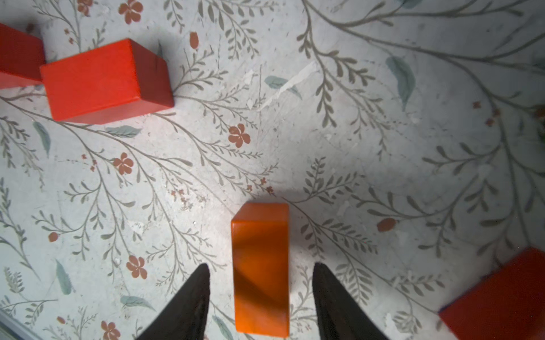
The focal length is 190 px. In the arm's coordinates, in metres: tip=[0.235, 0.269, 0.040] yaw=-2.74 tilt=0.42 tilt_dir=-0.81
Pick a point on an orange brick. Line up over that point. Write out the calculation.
Orange brick: pixel (261, 268)
Going straight down, the gripper lands at: (265, 272)
Gap right in the image ≈ -0.002 m
Gap up in the image ≈ 0.002 m
Image right, in the arm's axes = (cos(yaw), sin(yaw)) = (cos(-2.74), sin(-2.74)) = (-0.920, -0.391)
Image up, in the arm's axes = (-sin(yaw), cos(yaw)) = (0.391, -0.920)
Move = gap right * image right + gap up * image up = -0.002 * (-0.920, -0.391) + 0.002 * (0.391, -0.920) = (0.003, -0.001) m
New position = tip + move = (0.235, 0.269) + (0.003, -0.001) = (0.238, 0.268) m
Length of the move = sqrt(0.003^2 + (-0.001)^2) = 0.003 m
Lined up before moving (within 0.02 m)? 0.003 < 0.02, so yes
